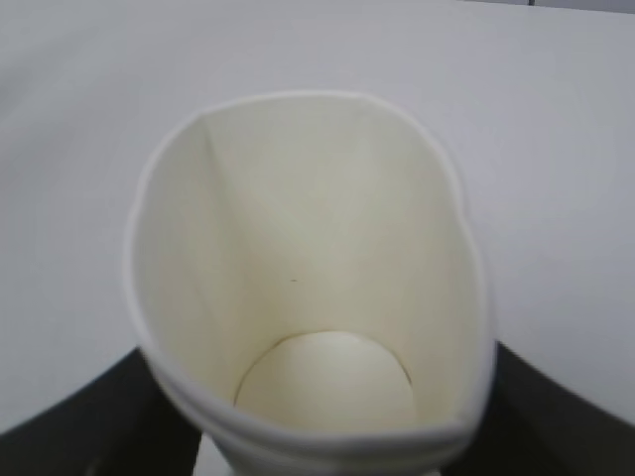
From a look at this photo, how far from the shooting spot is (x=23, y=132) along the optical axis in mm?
280

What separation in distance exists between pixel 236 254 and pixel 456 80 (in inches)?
7.88

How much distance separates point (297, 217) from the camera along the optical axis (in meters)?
0.136

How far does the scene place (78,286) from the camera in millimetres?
194

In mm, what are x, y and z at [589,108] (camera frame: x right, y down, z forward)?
(138, -57, 251)

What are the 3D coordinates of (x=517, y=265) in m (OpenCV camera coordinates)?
(0.074, 0.017, 0.183)

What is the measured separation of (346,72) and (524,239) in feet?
0.525

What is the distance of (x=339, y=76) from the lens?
0.297 meters

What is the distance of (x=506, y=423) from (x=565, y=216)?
14.6 cm

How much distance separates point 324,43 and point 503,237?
201mm

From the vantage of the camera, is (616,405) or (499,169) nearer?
(616,405)

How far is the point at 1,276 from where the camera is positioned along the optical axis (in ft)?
0.660

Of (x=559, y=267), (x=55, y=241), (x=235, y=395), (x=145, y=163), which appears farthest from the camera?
(x=145, y=163)

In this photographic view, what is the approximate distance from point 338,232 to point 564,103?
18.2cm

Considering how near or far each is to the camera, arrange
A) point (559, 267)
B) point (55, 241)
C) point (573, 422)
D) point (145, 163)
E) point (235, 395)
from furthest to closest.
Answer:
point (145, 163), point (55, 241), point (559, 267), point (235, 395), point (573, 422)

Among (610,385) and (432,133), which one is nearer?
(610,385)

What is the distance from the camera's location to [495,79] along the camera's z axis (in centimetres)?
27.9

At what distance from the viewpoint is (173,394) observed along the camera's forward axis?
80 mm

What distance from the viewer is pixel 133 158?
0.254 metres

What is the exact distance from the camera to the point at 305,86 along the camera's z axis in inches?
11.49

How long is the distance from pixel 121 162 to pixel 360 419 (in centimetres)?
17.9

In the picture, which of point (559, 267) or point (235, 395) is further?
point (559, 267)

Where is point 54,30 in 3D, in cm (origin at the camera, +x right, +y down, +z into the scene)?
(-20.9, -14.9, 38.6)
